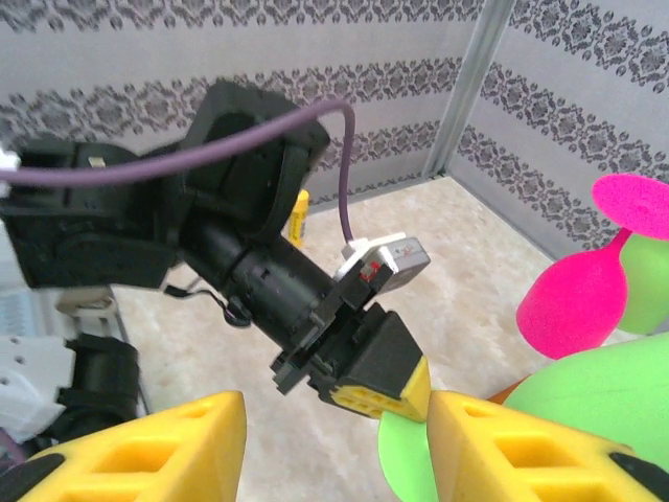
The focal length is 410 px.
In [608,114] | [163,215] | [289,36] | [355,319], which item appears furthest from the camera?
[608,114]

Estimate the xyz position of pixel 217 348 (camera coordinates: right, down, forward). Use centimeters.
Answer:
(-15.3, 12.2, 53.8)

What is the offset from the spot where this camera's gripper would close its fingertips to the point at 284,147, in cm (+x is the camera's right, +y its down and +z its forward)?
(-2.6, -9.1, 11.8)

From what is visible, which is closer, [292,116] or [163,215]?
[292,116]

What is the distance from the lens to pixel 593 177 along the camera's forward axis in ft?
2.30

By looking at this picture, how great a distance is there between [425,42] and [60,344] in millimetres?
711

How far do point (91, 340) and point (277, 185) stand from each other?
252 millimetres

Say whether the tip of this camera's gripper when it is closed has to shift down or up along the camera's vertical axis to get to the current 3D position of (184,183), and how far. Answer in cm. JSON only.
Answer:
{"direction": "up", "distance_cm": 7.3}

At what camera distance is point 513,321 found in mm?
646

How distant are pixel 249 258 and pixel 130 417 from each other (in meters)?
0.21

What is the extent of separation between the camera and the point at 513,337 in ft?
2.05

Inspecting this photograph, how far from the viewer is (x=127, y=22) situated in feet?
1.54

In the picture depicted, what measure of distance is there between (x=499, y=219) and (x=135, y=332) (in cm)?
69.0

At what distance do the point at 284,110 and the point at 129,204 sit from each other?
0.10m

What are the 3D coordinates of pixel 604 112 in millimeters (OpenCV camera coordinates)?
(436, -231, 657)

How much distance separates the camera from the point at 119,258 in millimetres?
218

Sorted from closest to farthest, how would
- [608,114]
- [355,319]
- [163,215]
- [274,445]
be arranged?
[163,215]
[355,319]
[274,445]
[608,114]

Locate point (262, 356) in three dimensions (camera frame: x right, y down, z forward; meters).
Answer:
(-0.094, 0.132, 0.540)

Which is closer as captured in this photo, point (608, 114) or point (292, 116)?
point (292, 116)

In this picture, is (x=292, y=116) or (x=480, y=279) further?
(x=480, y=279)

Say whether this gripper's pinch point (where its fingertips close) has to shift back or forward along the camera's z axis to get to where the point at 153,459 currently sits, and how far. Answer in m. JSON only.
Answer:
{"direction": "back", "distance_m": 0.021}

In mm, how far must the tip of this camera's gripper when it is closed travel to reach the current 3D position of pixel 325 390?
170

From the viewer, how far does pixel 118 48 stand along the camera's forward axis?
481 millimetres

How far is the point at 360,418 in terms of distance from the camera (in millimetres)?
500

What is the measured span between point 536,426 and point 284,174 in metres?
0.17

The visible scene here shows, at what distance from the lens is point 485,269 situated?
2.372 feet

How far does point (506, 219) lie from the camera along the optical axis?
0.87 m
